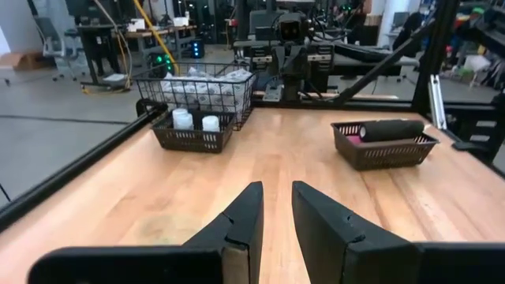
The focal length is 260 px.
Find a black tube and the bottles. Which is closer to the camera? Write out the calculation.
Black tube: at (392, 130), depth ≈ 45.3 cm
Bottles: at (211, 124), depth ≈ 51.3 cm
Depths: 45.3 < 51.3
Answer: black tube
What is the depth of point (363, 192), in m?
0.399
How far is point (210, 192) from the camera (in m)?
0.403
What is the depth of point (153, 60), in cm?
481.5
